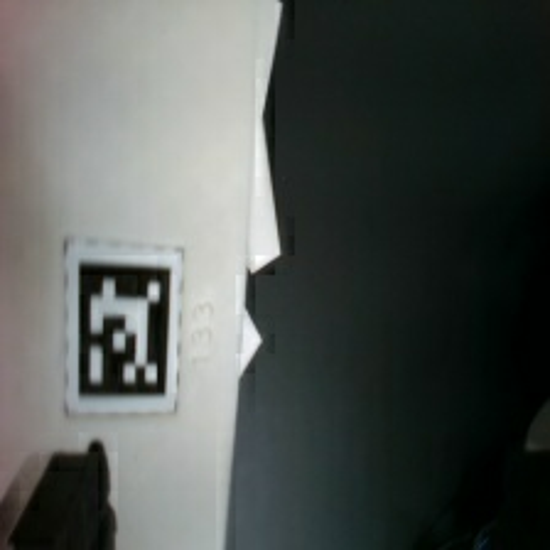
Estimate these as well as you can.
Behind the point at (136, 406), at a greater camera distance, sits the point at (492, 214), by 25.0 centimeters.
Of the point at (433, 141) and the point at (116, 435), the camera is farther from the point at (433, 141).
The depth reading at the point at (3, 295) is 8.4 centimeters.
